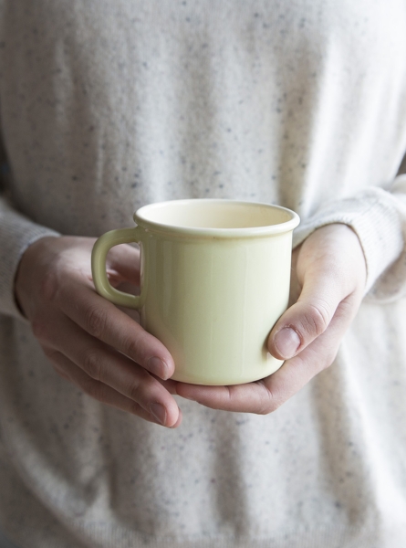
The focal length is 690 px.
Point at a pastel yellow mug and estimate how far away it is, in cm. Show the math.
Position in the image: (209, 283)
Endpoints: (163, 203), (260, 378)
Apparent span = √((260 - 163)² + (378 - 203)²) = 200 px
Physical span ≈ 10.2 cm
Depth = focal length × physical span / apparent span = 690 × 10.2 / 200 = 35.2 cm
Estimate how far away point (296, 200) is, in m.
0.472
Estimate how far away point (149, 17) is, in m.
0.439
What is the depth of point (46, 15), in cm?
44.7
